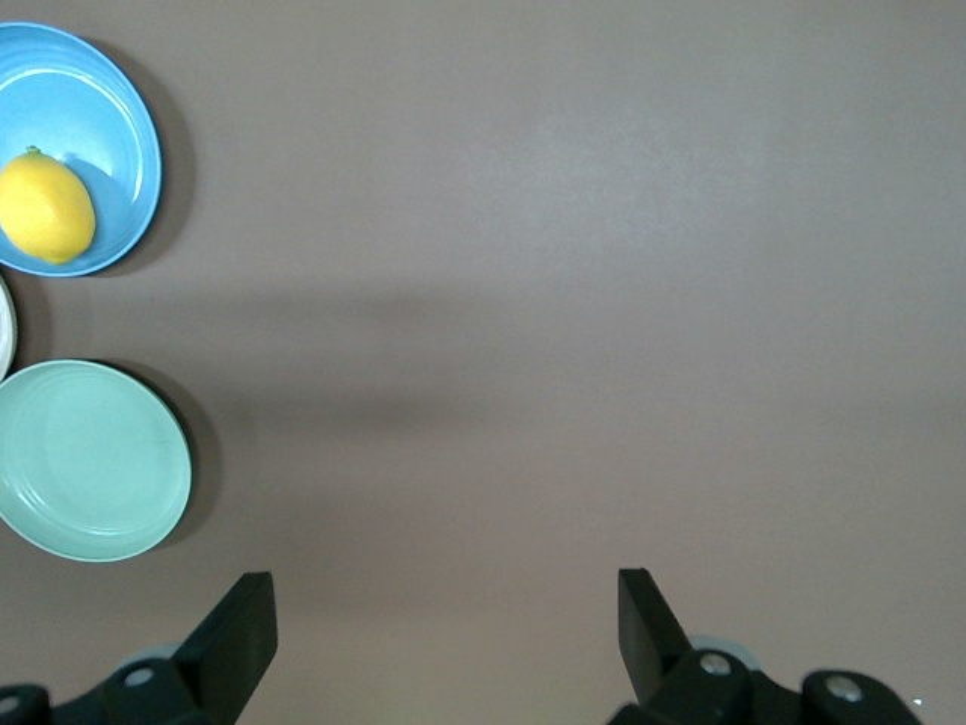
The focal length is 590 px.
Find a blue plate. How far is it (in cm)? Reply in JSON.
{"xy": [68, 104], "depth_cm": 48.8}
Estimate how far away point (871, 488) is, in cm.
55.2
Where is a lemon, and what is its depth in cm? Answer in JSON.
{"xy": [46, 203], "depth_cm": 45.3}
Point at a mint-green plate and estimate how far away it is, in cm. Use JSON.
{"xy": [95, 459], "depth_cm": 55.5}
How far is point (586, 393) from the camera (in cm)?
53.8
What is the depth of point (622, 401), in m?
0.54
